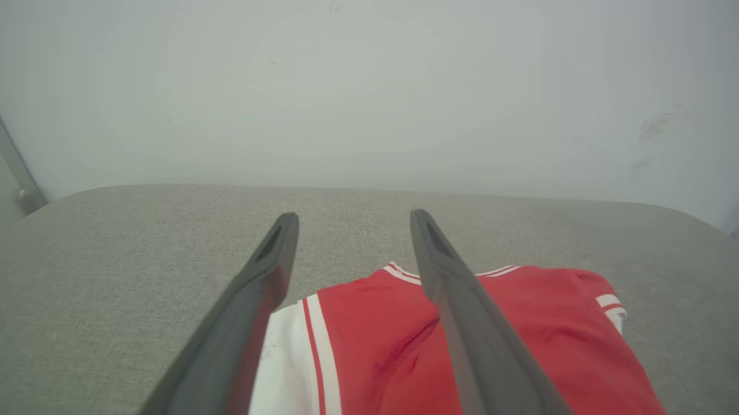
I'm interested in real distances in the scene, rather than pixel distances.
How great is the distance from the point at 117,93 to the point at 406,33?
1.795ft

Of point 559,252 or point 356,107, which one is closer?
point 559,252

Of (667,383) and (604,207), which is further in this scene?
(604,207)

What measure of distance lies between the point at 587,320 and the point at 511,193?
56.0 cm

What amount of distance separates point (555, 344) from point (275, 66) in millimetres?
550

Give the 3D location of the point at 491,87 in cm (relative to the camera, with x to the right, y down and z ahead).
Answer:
(24.5, -22.0, 55.0)

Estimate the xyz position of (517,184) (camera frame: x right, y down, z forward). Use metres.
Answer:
(0.359, -0.034, 0.669)

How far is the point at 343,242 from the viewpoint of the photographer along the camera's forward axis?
0.325m

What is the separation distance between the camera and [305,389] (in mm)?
190

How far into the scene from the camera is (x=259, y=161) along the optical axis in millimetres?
598

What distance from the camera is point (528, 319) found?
17.7cm

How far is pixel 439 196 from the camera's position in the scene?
0.453 meters

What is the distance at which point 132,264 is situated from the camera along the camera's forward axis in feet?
0.893

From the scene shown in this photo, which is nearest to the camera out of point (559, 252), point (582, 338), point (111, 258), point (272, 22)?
point (582, 338)

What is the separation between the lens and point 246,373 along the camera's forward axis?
60 millimetres

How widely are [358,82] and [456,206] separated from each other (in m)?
0.296

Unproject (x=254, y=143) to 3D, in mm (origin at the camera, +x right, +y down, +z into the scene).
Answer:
(-230, -114, 578)

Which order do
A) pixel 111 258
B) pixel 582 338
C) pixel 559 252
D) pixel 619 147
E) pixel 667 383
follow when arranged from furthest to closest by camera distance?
pixel 619 147
pixel 559 252
pixel 111 258
pixel 667 383
pixel 582 338

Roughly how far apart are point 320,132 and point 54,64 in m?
0.497

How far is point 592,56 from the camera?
1.744 ft

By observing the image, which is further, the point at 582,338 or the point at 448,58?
the point at 448,58

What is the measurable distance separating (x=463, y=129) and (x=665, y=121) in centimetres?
48.2

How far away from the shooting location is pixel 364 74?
1.718 feet
